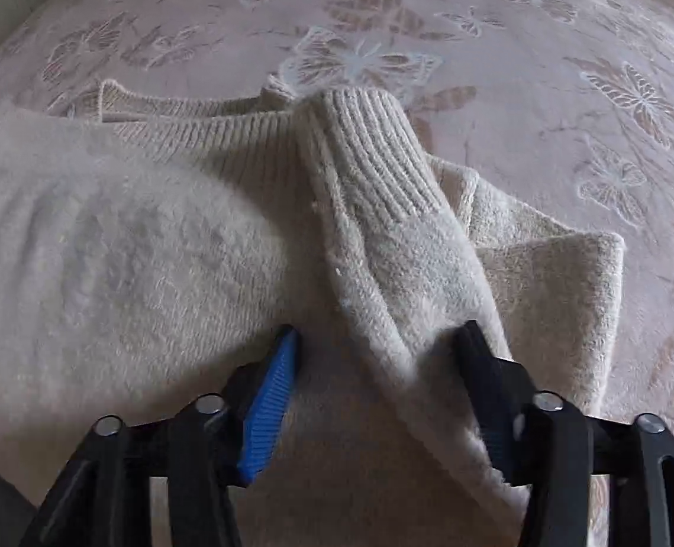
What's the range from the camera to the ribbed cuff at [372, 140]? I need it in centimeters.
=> 13.1 cm
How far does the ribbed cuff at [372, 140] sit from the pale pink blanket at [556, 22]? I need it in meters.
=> 0.355 m
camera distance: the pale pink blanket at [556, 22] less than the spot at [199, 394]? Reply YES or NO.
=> NO
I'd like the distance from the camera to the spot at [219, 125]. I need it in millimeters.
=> 176 mm
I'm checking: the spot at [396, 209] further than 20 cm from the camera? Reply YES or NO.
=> NO
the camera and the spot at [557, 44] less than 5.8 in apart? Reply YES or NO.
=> NO
